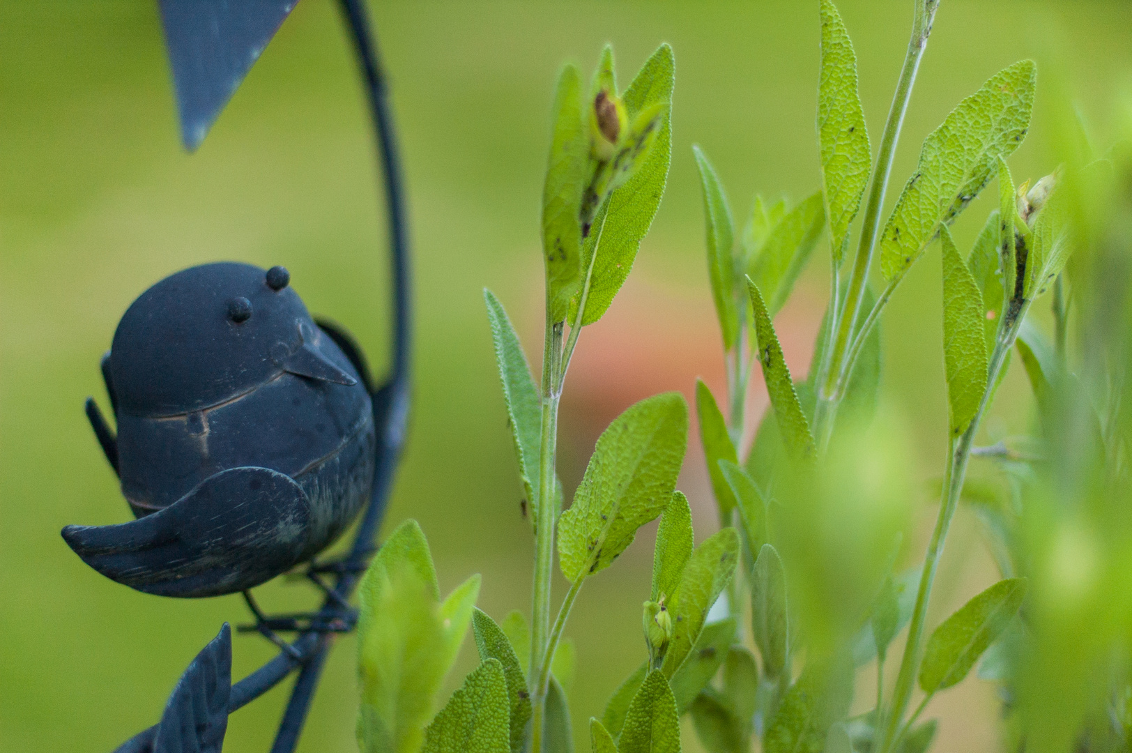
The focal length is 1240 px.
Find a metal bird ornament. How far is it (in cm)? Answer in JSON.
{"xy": [226, 435], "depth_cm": 25.4}
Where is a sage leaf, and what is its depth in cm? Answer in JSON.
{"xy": [632, 194], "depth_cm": 23.2}
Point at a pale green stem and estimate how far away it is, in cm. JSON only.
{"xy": [557, 634], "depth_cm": 23.3}
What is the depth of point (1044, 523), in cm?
18.2
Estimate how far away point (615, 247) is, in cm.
23.2
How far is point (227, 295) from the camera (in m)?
0.26
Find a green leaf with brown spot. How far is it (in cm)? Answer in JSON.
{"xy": [565, 195], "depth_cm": 20.2}
